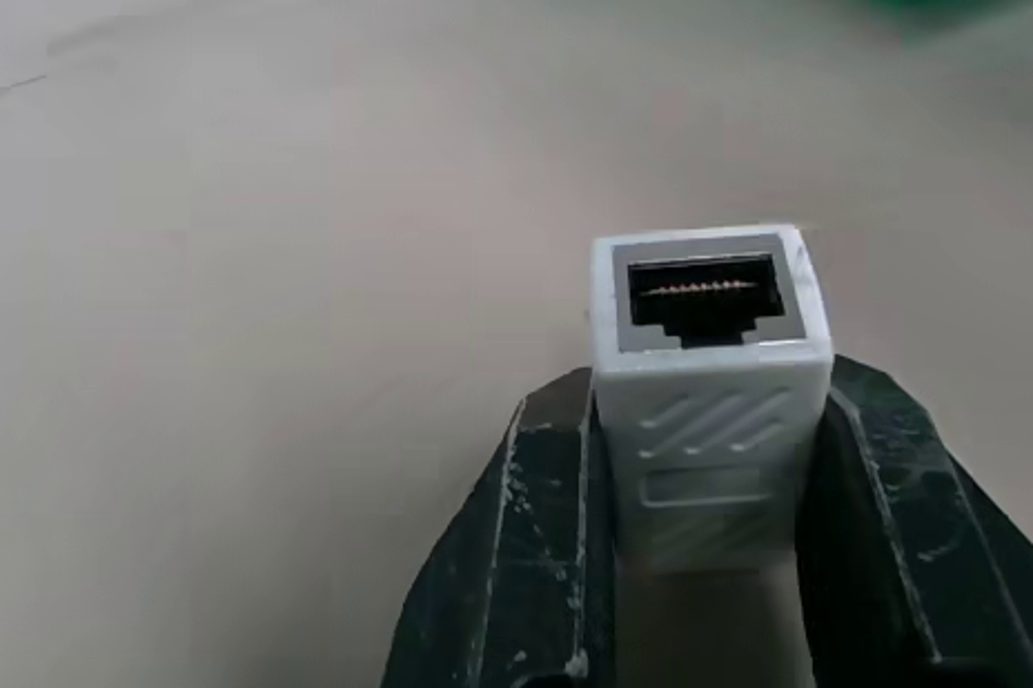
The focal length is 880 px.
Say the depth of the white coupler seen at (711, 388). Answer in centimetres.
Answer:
7.6 cm
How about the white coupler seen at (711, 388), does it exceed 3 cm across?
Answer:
no
